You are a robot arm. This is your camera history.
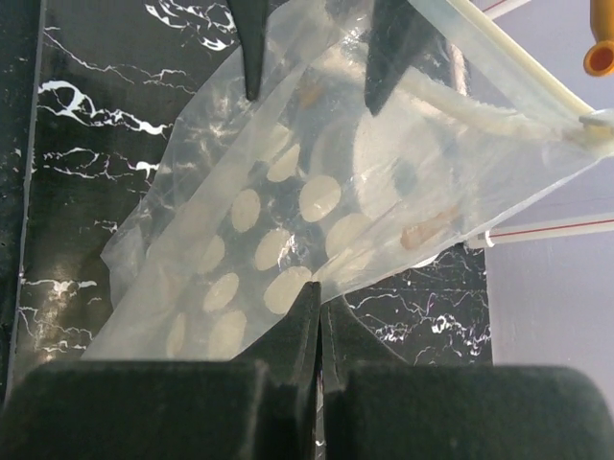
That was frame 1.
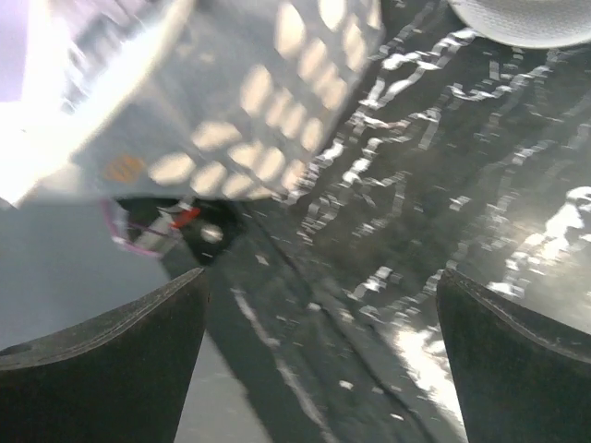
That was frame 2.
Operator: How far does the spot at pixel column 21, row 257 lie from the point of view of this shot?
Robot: around 595 millimetres
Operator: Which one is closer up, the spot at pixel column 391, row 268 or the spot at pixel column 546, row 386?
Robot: the spot at pixel column 546, row 386
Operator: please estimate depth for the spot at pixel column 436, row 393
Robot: around 328 millimetres
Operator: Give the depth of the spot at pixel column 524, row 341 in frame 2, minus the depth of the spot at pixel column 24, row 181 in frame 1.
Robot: -203 millimetres
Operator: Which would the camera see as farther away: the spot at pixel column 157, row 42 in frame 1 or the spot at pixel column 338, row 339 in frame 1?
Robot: the spot at pixel column 157, row 42 in frame 1
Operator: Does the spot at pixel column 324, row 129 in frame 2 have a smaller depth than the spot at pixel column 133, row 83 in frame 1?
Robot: no
